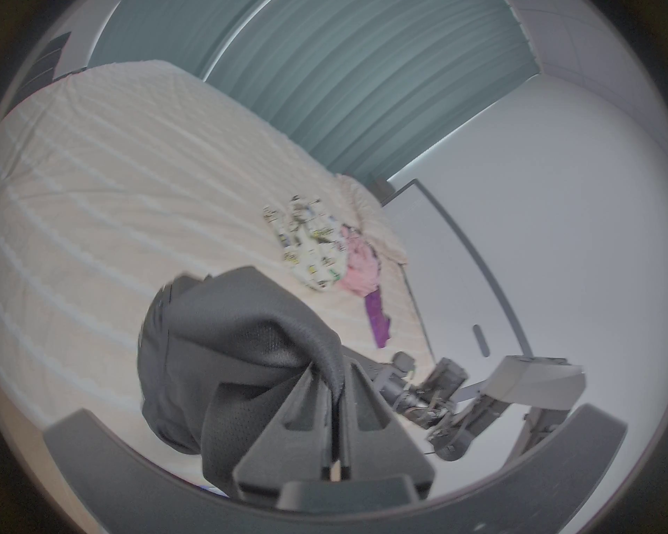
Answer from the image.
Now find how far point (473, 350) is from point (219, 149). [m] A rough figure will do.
1.26 meters

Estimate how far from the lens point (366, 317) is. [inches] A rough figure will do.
23 inches

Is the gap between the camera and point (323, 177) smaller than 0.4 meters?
no

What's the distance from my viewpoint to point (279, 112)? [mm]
1096 millimeters

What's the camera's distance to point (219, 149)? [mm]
459 millimeters

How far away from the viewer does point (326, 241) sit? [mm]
529 millimeters

